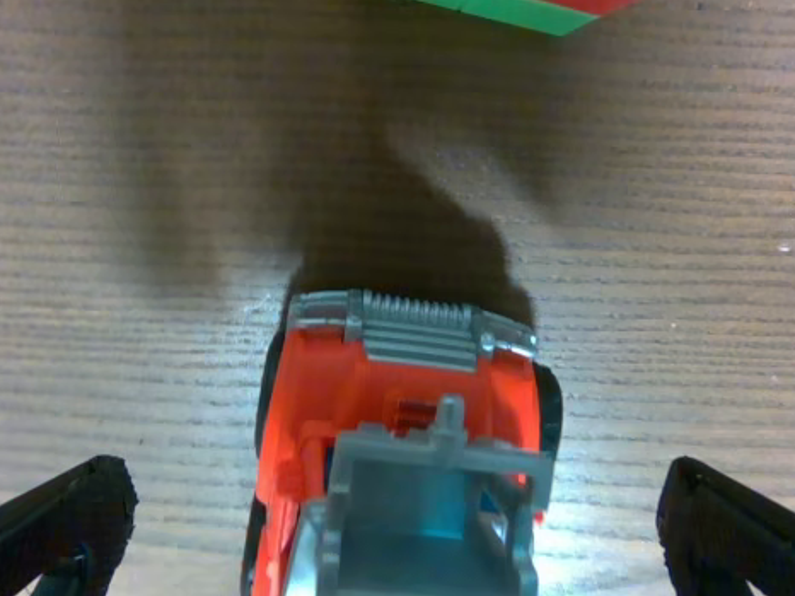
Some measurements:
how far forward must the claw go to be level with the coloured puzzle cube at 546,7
0.047 m.
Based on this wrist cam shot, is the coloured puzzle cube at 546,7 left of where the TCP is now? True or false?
False.
